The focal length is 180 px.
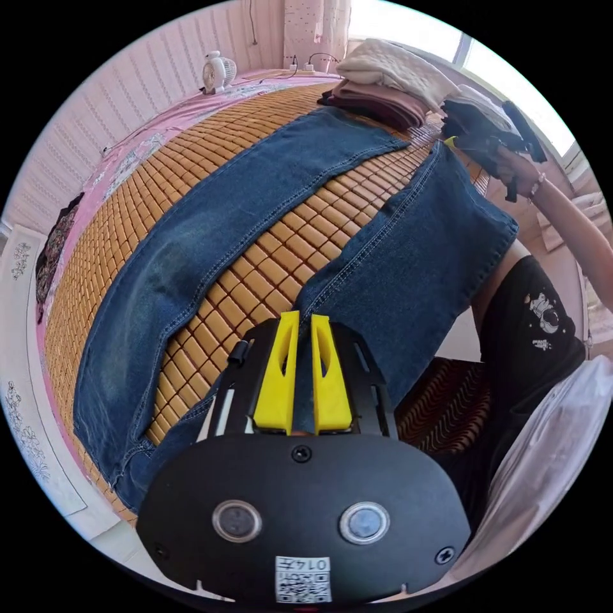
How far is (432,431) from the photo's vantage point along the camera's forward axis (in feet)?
0.820

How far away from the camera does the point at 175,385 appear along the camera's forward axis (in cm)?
17.5

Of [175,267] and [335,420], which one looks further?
[175,267]

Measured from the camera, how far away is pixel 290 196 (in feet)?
0.719

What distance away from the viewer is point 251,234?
0.673ft

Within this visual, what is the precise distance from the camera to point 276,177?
228 mm

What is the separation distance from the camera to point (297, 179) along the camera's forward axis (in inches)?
8.86

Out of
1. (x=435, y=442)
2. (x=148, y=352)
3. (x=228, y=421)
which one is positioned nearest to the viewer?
(x=228, y=421)

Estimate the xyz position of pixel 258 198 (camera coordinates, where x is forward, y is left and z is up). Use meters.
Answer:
(0.220, 0.071, 0.162)

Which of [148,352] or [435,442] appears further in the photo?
[435,442]

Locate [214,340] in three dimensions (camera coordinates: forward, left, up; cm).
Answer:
(18.8, 10.7, -3.1)

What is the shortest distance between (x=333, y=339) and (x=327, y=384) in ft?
0.098

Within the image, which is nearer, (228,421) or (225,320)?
(228,421)

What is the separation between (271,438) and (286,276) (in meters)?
0.174

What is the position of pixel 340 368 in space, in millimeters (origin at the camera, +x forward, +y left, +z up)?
(82, -15, -26)

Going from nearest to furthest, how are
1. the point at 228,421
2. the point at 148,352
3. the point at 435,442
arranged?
the point at 228,421
the point at 148,352
the point at 435,442

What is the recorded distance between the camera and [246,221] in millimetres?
210

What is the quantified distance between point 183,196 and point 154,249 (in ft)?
0.367

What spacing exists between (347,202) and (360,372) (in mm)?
235

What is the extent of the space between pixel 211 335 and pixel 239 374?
13.8 cm

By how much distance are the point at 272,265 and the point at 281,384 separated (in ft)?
0.525

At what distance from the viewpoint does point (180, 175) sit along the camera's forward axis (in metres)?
0.245

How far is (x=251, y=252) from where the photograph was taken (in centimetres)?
20.8
